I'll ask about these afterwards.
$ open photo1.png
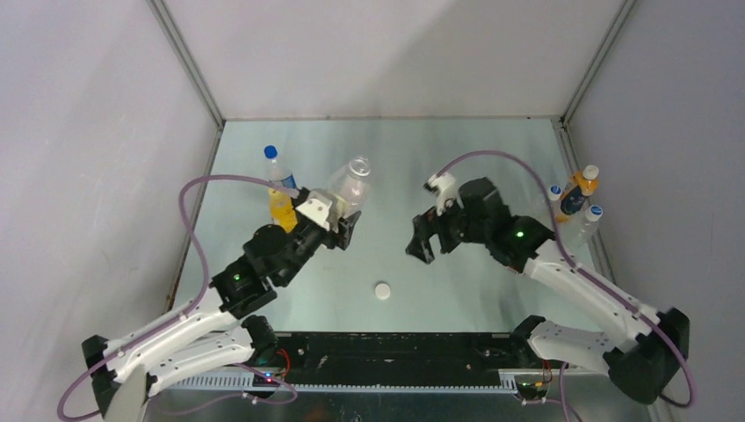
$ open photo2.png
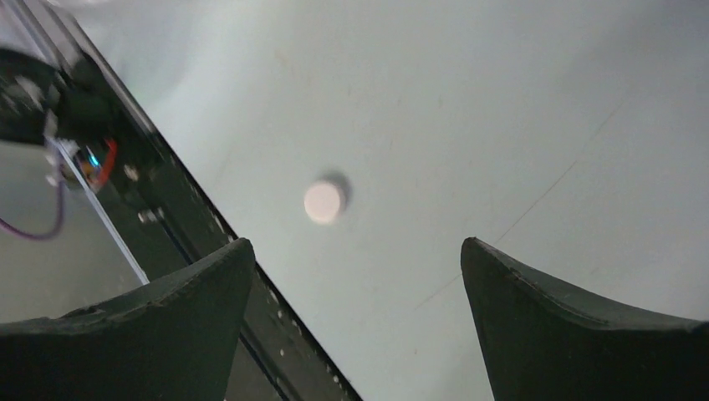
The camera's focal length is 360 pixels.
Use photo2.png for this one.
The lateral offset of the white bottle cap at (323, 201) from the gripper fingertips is three centimetres left.
